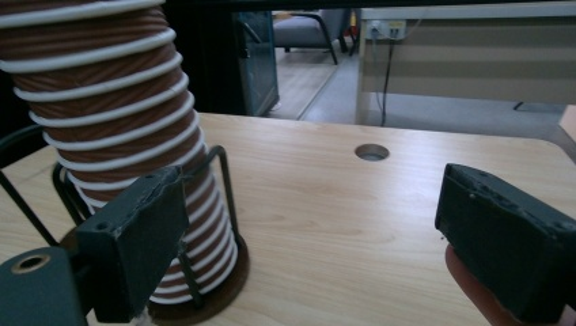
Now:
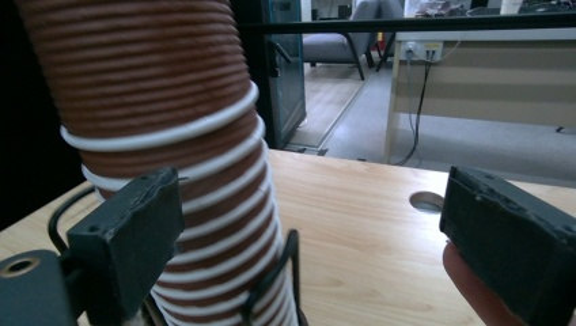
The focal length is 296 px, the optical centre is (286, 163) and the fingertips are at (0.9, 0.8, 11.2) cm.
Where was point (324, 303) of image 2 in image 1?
[265, 234]
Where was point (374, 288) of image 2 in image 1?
[312, 220]
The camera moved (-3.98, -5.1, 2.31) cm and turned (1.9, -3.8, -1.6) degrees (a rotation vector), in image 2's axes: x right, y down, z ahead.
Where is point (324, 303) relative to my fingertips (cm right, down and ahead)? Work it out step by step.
Same point in image 1: (265, 234)
Lens distortion: small
With the camera's turn undone = (265, 234) rotated by (-1.9, 3.8, 1.6) degrees = (282, 244)
Parallax in y = 244 - 303 = -59 px
Pixels from centre = 244 - 163 = 81 px
Depth = (focal length · move down - pixels from centre · move ahead) / parallax = (296 · (-5.1) - 81 · 2.31) / (-59) = (-1509.6 - 187.11) / (-59) = -1696.71 / (-59) = 28.8 cm
Right of the camera = (x - centre x) · depth / focal length = (324 - 286) · 28.8 / 296 = 3.7 cm
Down from the camera = (y - centre y) · depth / focal length = (303 - 163) · 28.8 / 296 = 13.6 cm
From the fingertips = (right, down, depth) - fingertips = (3.7, 13.6, 28.8) - (0.9, 0.8, 11.2) = (2.8, 12.8, 17.6) cm
Would the fingertips close on that exact spot? no
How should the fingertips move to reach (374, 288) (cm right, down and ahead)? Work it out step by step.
Same point in image 1: (312, 220)
Lens distortion: small
With the camera's turn undone = (312, 220) rotated by (-1.9, 3.8, 1.6) degrees = (330, 232)
Parallax in y = 232 - 288 = -56 px
Pixels from centre = 232 - 163 = 69 px
Depth = (focal length · move down - pixels from centre · move ahead) / parallax = (296 · (-5.1) - 69 · 2.31) / (-56) = (-1509.6 - 159.39) / (-56) = -1668.99 / (-56) = 29.8 cm
Right of the camera = (x - centre x) · depth / focal length = (374 - 286) · 29.8 / 296 = 8.9 cm
Down from the camera = (y - centre y) · depth / focal length = (288 - 163) · 29.8 / 296 = 12.6 cm
From the fingertips = (right, down, depth) - fingertips = (8.9, 12.6, 29.8) - (0.9, 0.8, 11.2) = (8.0, 11.8, 18.6) cm
Would the fingertips close on that exact spot? no
